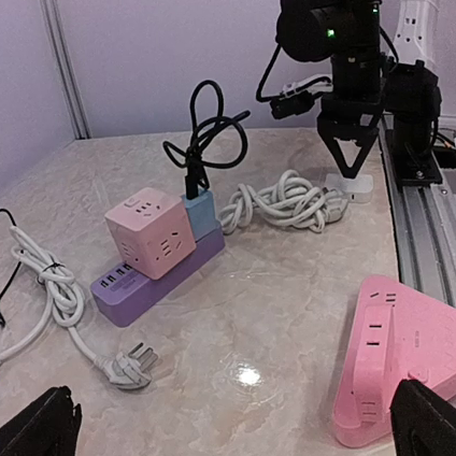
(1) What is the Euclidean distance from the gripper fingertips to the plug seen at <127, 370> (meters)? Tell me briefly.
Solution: Something like 0.205 m.
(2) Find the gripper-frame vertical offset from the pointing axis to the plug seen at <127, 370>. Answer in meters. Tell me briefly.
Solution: Move the gripper 0.136 m down.
